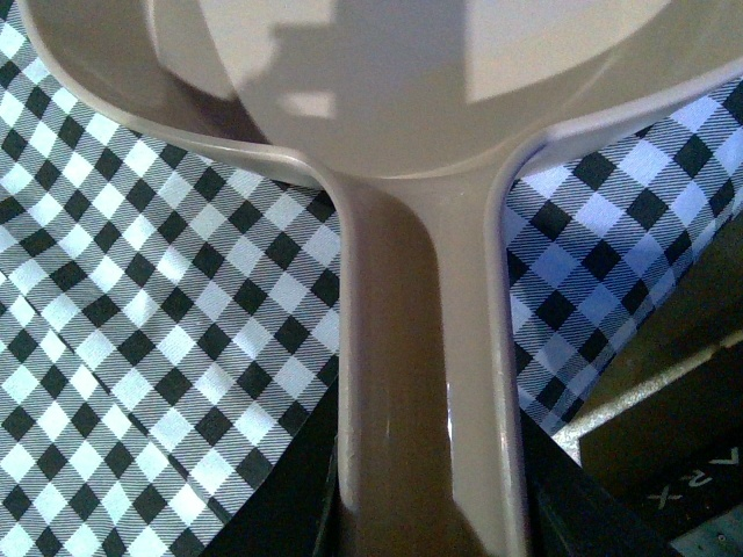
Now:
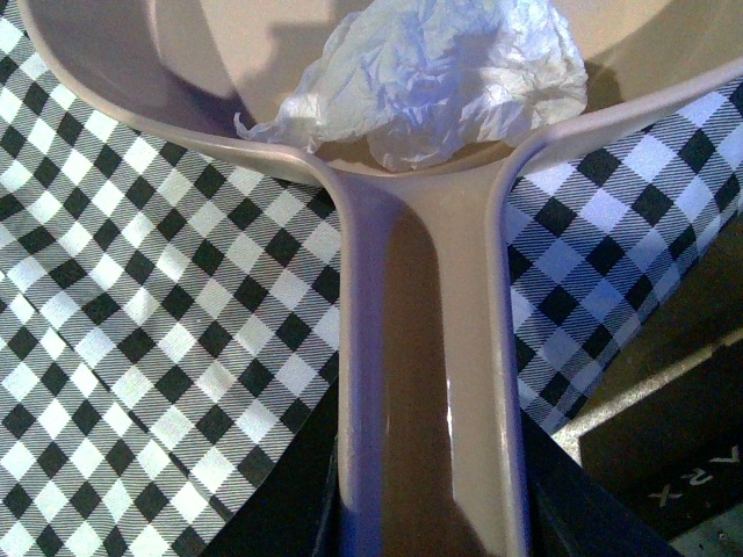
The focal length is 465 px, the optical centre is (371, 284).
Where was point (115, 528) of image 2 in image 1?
[114, 530]
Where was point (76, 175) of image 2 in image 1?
[76, 178]
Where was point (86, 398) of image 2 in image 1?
[85, 401]
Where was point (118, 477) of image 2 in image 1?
[117, 479]
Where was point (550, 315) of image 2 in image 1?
[548, 320]
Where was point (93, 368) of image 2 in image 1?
[93, 370]
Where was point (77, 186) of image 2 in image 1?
[77, 188]
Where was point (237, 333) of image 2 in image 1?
[236, 336]
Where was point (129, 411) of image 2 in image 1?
[129, 413]
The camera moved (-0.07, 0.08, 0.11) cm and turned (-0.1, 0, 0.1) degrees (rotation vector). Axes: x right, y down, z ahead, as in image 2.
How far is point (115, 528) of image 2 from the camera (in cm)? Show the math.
Match in image 1: (114, 530)
Lens distortion: small
Corrected for the turn = (114, 530) rotated by (0.1, 0, -0.1) degrees = (115, 529)
Shift in y = 529 − 528 = 1 px, too small to triangulate
Estimated depth ≈ 16.5 cm
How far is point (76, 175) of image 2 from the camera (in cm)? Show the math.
Match in image 1: (76, 178)
Lens distortion: small
Corrected for the turn = (76, 178) rotated by (0.1, 0, -0.1) degrees = (76, 178)
Shift in y = 178 − 175 = 3 px, too small to triangulate
Estimated depth ≈ 18.1 cm
